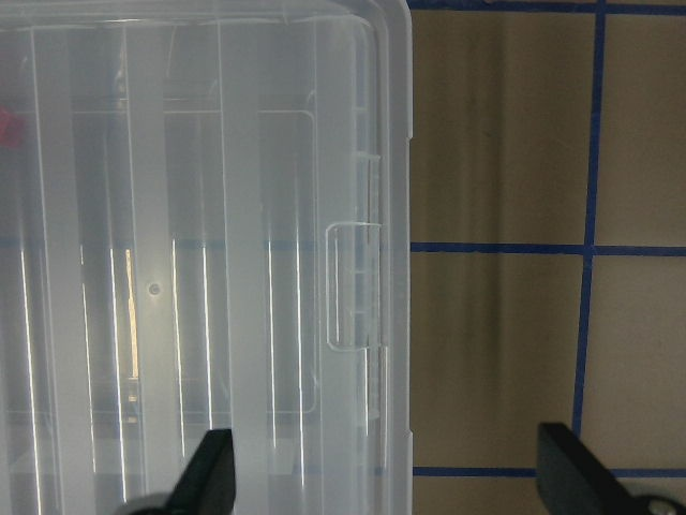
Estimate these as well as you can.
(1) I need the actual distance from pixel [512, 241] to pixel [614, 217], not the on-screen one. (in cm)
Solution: around 10.6 cm
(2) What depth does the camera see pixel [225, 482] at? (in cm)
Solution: around 13.6 cm
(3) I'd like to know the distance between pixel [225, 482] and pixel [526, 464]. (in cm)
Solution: around 48.7 cm
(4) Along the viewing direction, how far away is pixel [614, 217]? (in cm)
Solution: around 50.8 cm
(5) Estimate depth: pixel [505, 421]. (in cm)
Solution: around 53.1 cm
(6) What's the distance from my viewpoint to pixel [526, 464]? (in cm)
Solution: around 53.6 cm
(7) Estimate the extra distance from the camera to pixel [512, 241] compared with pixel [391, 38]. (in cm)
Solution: around 18.1 cm
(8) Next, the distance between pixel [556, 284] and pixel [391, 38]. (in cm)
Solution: around 31.6 cm
